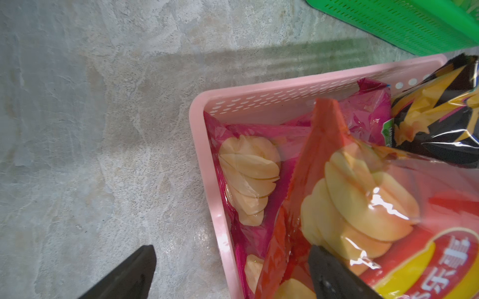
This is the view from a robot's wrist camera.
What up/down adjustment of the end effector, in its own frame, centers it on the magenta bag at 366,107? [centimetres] The gripper's vertical error to the magenta bag at 366,107, expressed in its own frame, is 5.1 cm up.
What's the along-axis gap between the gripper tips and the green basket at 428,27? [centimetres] Along where the gripper points, the separation between its tips and the green basket at 428,27 is 22.3 cm.
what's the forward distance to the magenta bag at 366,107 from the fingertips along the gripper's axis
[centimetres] In the gripper's forward direction, the gap from the tips to the magenta bag at 366,107 measures 11.7 cm.
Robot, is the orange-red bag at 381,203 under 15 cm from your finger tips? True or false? true
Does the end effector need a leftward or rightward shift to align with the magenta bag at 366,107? To center on the magenta bag at 366,107, the arm must translate right.
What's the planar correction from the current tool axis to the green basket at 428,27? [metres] In the gripper frame, pointing the fingers straight at the green basket at 428,27 calls for a shift of 0.273 m to the right and 0.133 m up.
